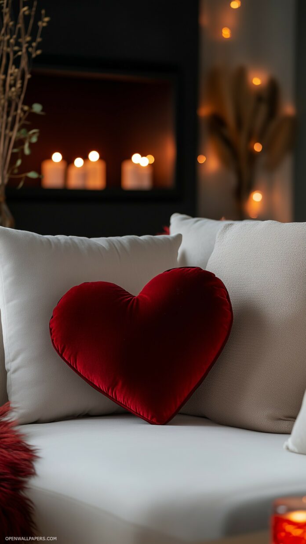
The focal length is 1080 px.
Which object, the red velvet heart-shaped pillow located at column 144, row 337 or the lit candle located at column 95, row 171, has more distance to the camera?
When the red velvet heart-shaped pillow located at column 144, row 337 and the lit candle located at column 95, row 171 are compared by camera distance, the farther is the lit candle.
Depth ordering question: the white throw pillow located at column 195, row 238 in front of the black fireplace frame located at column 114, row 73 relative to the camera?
yep
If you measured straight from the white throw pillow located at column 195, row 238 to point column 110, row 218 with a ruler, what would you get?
Point column 110, row 218 lies at a distance from the white throw pillow located at column 195, row 238 of about 157.0 centimeters.
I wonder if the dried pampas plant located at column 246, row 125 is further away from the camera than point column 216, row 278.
yep
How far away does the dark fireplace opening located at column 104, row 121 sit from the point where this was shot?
The dark fireplace opening located at column 104, row 121 lies at roughly 449.4 centimeters from the camera.
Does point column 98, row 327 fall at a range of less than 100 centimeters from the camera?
nope
